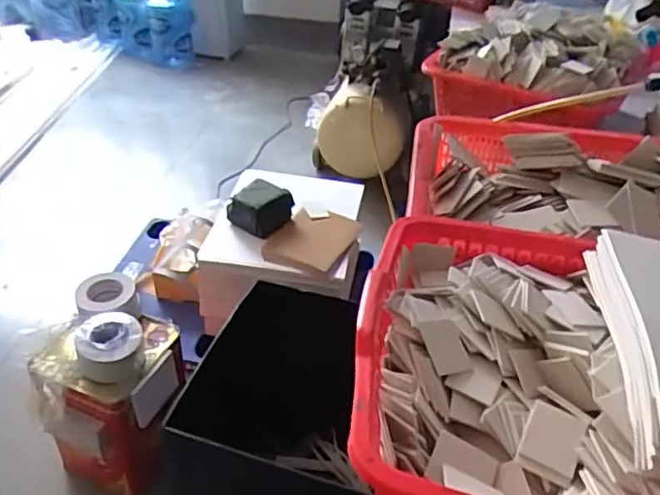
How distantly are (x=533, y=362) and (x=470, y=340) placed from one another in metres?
0.06

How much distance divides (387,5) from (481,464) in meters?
2.05

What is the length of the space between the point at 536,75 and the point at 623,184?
319 millimetres

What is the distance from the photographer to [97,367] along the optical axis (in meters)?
1.15

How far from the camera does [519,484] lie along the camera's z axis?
0.50m

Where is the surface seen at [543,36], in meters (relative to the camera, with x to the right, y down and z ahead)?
(0.409, -0.405, 1.160)

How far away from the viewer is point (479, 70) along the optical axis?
112.2cm

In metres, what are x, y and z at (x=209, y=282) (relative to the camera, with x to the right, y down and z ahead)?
(-0.302, 0.089, 1.472)

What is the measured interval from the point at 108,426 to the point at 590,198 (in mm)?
968

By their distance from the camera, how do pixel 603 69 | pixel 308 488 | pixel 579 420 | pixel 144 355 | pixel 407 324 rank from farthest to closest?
pixel 308 488, pixel 144 355, pixel 603 69, pixel 407 324, pixel 579 420

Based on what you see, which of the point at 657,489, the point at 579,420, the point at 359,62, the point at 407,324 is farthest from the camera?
the point at 359,62

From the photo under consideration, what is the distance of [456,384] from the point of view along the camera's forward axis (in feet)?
1.80

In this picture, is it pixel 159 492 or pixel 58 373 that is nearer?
pixel 58 373

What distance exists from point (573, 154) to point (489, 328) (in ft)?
1.47

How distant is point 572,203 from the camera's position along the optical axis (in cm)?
84.7

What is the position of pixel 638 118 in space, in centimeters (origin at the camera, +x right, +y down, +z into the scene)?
(70.6, -29.7, 139.7)

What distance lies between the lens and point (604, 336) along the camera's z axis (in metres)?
0.57

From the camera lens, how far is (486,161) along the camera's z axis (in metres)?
0.97

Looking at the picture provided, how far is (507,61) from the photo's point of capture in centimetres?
110.5

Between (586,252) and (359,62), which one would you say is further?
(359,62)

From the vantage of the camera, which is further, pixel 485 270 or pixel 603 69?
pixel 603 69

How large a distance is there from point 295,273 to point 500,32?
0.67m

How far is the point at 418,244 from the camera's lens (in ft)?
2.23
